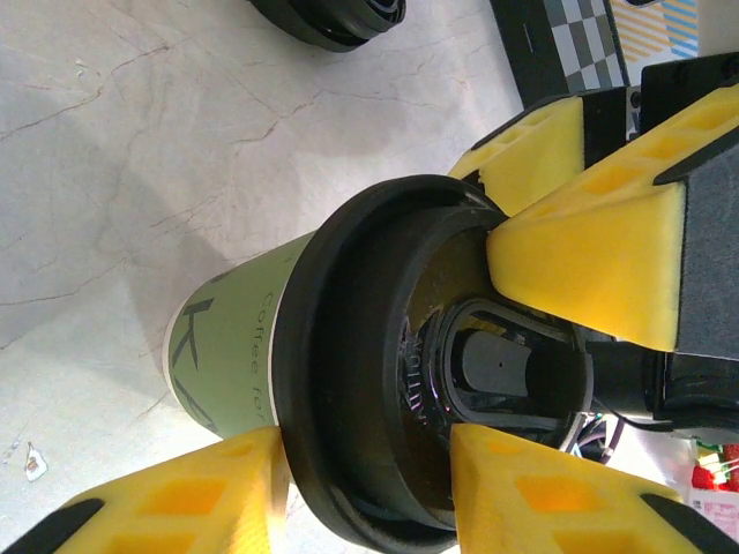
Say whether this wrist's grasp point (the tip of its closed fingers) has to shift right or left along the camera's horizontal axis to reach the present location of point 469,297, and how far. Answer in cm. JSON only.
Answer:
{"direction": "right", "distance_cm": 2.3}

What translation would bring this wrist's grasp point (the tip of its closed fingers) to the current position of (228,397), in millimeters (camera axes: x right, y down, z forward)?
(-36, -4, 25)

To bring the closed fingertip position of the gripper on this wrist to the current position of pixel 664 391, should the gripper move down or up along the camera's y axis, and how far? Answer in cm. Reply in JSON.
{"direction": "down", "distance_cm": 4.7}

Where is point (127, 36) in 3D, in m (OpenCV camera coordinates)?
(-0.091, -0.094, 0.174)

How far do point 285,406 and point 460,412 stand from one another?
0.038 metres

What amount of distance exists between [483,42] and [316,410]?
0.368 m

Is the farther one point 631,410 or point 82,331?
point 631,410

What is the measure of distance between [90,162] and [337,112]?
0.129 metres

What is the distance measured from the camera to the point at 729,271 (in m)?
0.084

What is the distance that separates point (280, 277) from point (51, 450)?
0.104m

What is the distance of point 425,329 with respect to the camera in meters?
0.092

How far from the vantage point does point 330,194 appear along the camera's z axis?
0.777 ft

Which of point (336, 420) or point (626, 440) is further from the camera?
point (626, 440)

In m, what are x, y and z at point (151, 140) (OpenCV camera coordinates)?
(-0.083, -0.054, 0.176)

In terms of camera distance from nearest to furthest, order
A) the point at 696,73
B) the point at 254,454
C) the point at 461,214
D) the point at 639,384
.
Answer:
1. the point at 254,454
2. the point at 461,214
3. the point at 696,73
4. the point at 639,384

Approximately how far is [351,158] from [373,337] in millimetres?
185

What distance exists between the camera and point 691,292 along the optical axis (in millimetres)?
85

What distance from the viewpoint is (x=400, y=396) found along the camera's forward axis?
0.082m

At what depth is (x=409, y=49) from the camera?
11.65 inches

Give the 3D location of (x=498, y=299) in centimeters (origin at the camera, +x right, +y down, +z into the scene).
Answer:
(3.3, 0.5, 10.9)

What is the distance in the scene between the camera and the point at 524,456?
0.075 meters

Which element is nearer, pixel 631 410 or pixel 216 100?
pixel 216 100

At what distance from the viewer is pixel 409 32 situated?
0.298 metres

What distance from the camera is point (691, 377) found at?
0.310m

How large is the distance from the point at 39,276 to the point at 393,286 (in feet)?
0.422

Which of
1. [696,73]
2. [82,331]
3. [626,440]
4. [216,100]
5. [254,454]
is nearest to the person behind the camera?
[254,454]

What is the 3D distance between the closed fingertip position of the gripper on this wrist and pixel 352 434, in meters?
0.012
